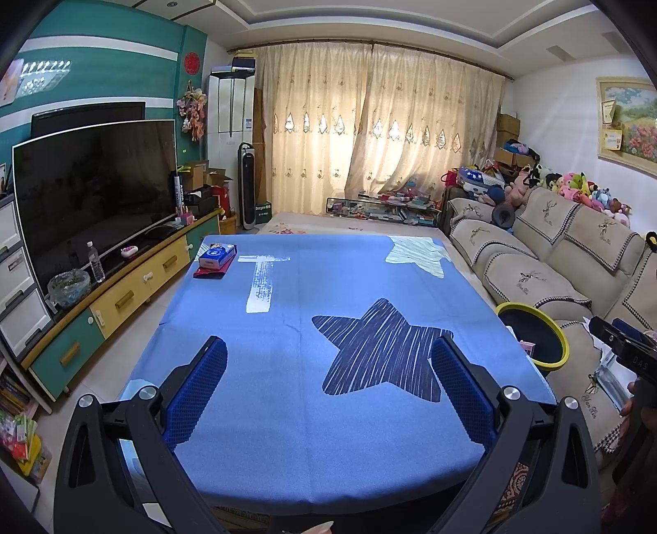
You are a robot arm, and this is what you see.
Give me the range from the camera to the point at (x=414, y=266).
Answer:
Its depth is about 1.9 feet.
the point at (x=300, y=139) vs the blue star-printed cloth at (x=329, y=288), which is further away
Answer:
The point at (x=300, y=139), by depth.
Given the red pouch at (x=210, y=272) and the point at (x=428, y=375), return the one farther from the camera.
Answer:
That's the red pouch at (x=210, y=272).
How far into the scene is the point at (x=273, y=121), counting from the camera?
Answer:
The point at (x=273, y=121) sits about 8.5 feet away.
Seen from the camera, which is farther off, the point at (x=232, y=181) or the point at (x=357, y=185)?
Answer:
The point at (x=357, y=185) is more distant.
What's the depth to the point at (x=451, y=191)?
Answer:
About 7.7 feet.
